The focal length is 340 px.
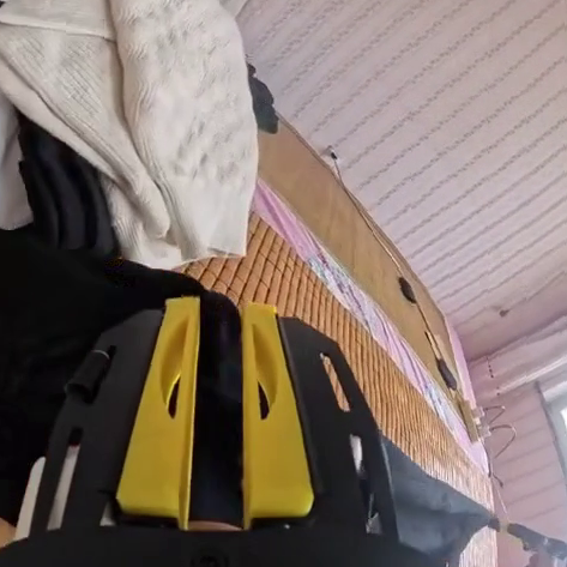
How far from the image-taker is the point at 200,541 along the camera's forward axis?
0.045 meters

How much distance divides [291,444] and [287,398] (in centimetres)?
1.3

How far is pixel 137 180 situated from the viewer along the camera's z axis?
0.603 feet

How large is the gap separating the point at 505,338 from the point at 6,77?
2636mm

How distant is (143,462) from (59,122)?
0.584 feet

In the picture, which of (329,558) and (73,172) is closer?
(329,558)

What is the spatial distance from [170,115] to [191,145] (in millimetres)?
32

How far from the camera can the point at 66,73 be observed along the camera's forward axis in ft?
0.462

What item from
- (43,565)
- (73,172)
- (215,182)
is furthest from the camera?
(215,182)

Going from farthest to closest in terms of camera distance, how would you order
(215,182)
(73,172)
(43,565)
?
1. (215,182)
2. (73,172)
3. (43,565)

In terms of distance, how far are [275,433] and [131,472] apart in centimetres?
3.3

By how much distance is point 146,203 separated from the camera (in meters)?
0.197

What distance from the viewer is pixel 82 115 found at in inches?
5.98

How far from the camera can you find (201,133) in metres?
0.244

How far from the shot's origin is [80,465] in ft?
0.185

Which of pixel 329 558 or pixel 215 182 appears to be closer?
pixel 329 558

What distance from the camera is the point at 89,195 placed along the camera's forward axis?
0.178 meters

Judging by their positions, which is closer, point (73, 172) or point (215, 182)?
point (73, 172)

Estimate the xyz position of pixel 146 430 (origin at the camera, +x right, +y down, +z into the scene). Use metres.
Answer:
(-0.030, 0.034, 0.068)

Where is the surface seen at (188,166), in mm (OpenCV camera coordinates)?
(-67, -87, 232)

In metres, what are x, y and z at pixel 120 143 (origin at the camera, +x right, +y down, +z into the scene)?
(-0.092, -0.083, 0.171)

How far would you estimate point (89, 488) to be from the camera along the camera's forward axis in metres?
0.053
